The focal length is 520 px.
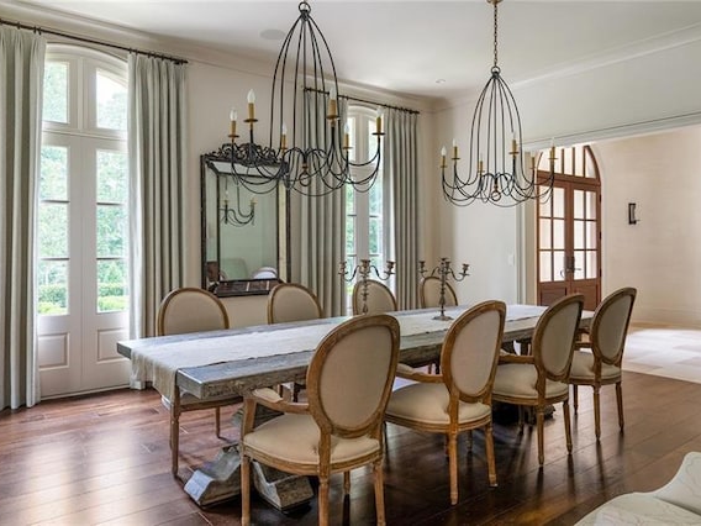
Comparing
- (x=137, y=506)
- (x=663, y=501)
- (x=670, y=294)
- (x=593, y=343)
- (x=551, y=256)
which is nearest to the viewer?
(x=663, y=501)

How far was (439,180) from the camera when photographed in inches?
268

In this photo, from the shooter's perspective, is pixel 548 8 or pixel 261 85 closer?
pixel 548 8

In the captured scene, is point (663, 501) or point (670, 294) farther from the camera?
point (670, 294)

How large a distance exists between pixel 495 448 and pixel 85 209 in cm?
372

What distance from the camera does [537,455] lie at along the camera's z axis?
10.1 ft

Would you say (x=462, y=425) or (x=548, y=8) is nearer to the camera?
(x=462, y=425)

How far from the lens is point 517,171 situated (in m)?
5.93

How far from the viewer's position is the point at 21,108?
4.01 meters

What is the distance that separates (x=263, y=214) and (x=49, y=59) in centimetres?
219

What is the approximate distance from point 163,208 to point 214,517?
2.97 metres

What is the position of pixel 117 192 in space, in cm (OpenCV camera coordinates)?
(-205, -62, 460)

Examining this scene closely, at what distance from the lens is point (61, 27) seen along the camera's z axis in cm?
424

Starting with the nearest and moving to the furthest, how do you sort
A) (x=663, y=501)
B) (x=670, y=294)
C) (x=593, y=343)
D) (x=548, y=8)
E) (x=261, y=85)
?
(x=663, y=501) → (x=593, y=343) → (x=548, y=8) → (x=261, y=85) → (x=670, y=294)

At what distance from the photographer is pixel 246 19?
424 cm

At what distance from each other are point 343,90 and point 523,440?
4.22 m

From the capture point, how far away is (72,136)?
4.37 metres

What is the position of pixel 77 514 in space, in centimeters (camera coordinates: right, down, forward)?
(-125, 115, 240)

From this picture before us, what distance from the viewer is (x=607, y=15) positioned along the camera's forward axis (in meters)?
4.14

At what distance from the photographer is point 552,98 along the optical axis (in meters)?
5.52

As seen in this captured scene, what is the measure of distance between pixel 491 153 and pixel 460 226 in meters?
0.97

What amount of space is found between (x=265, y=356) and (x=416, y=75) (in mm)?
4175

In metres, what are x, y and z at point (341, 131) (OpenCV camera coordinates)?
(-0.10, -1.43, 5.64)
